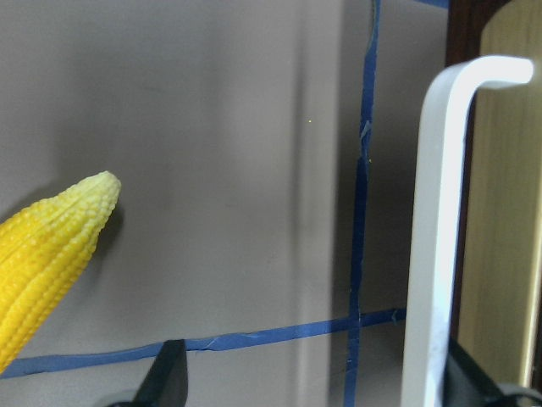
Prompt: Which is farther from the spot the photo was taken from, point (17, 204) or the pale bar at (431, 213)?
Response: When point (17, 204) and the pale bar at (431, 213) are compared by camera distance, the farther is point (17, 204).

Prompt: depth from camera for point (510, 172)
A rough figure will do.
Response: From the lens, point (510, 172) is about 13cm away.

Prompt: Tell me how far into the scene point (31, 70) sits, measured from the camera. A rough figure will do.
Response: In camera coordinates, point (31, 70) has a depth of 20cm.

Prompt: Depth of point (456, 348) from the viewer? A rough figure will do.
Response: The camera depth at point (456, 348) is 13cm.

